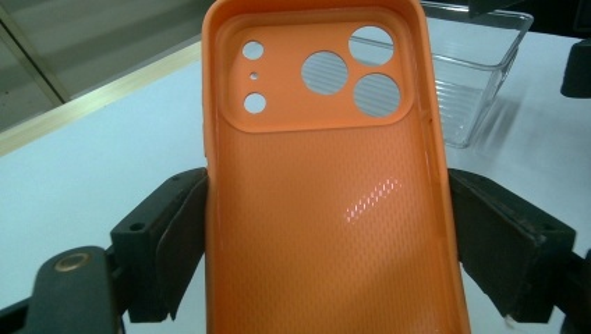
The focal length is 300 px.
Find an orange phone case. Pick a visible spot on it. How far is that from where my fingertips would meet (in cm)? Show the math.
Where the fingertips would meet: at (323, 184), depth ≈ 11.2 cm
Orange phone case: at (331, 253), depth ≈ 8.6 cm
Forward = object depth - fingertip depth = 8.6 - 11.2 = -2.6 cm
Right of the fingertips ≈ 0.0 cm
Down from the fingertips ≈ 1.8 cm
Straight-line distance = sqrt(forward^2 + right^2 + down^2) = sqrt((-2.6)^2 + 0.0^2 + 1.8^2) = 3.2 cm
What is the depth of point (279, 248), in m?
0.09
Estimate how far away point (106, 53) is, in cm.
130.6
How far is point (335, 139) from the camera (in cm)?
9.1
